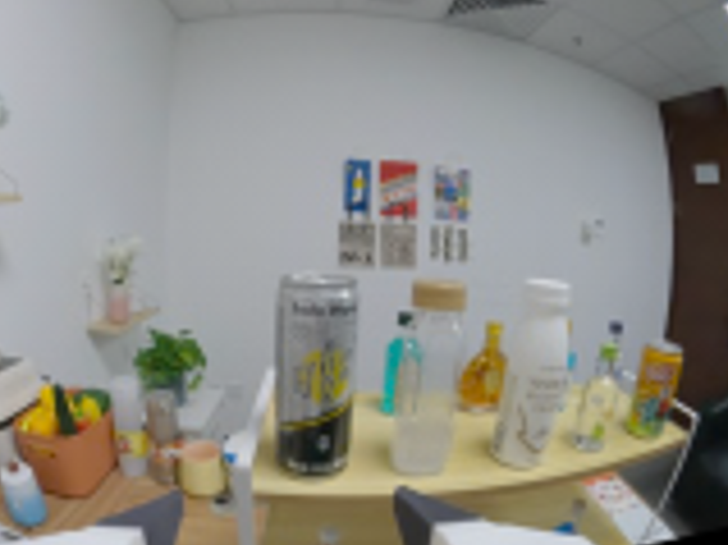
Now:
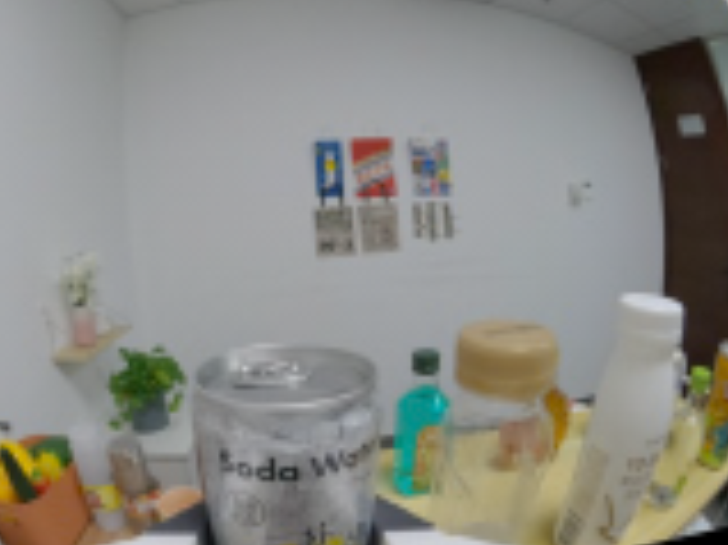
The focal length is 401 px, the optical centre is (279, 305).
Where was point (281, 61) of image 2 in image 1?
[323, 81]
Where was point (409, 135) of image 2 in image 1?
[435, 162]
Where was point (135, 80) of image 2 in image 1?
[184, 82]
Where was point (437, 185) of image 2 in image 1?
[456, 211]
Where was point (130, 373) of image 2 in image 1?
[157, 350]
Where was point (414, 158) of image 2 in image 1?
[437, 183]
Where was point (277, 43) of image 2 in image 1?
[320, 63]
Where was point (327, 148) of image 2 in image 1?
[357, 167]
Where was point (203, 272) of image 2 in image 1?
[231, 269]
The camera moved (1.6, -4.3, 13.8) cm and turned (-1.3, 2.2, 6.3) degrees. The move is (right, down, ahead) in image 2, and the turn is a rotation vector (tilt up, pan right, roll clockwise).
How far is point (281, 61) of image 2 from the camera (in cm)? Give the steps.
Match in image 1: (323, 81)
Lens distortion: too large to triangulate
Estimated depth ≈ 172.8 cm
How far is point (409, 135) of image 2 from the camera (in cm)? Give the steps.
Match in image 1: (435, 162)
Lens distortion: too large to triangulate
Estimated depth ≈ 177.7 cm
